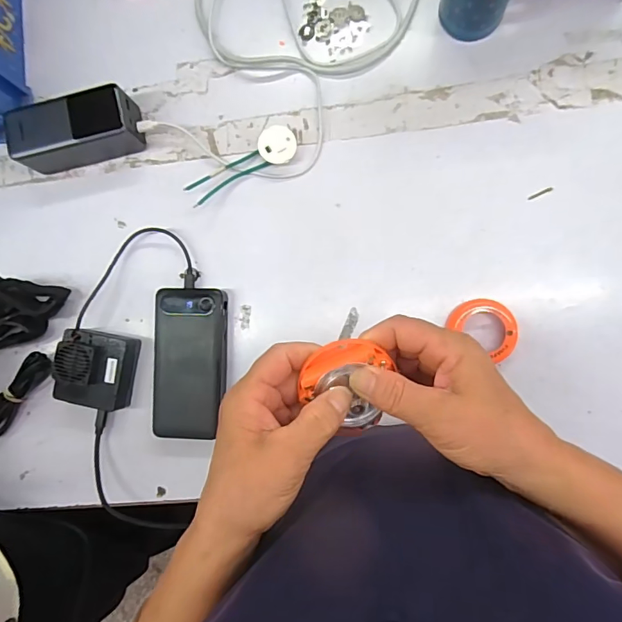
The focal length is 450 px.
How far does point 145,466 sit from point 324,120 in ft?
1.401

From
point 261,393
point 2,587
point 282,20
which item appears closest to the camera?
point 261,393

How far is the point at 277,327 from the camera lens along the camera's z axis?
1.581ft

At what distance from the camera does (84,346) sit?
45.6 centimetres

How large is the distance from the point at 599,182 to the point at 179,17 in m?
0.485

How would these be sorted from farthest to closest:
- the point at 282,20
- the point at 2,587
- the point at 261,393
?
1. the point at 282,20
2. the point at 2,587
3. the point at 261,393

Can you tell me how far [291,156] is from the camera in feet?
1.557

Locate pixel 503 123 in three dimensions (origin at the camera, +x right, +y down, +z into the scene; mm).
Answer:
(199, -194, 463)

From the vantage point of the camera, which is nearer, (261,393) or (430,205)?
(261,393)

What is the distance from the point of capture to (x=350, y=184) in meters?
0.475

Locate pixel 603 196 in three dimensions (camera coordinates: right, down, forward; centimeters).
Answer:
(29.1, -11.4, 44.3)

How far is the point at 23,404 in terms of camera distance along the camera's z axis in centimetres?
50.7

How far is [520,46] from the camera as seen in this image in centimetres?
46.4

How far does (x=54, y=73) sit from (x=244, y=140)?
0.247m

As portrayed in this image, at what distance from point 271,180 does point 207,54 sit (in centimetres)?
16.4

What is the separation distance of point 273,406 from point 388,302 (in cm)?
22.8

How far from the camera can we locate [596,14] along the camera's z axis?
0.457 metres

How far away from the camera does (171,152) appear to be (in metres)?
0.503

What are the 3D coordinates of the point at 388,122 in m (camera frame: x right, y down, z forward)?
(0.082, -0.199, 0.475)

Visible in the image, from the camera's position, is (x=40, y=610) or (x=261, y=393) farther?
(x=40, y=610)

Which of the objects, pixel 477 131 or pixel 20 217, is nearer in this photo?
pixel 477 131

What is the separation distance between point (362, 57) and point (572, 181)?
10.03 inches

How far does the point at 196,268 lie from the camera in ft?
1.613
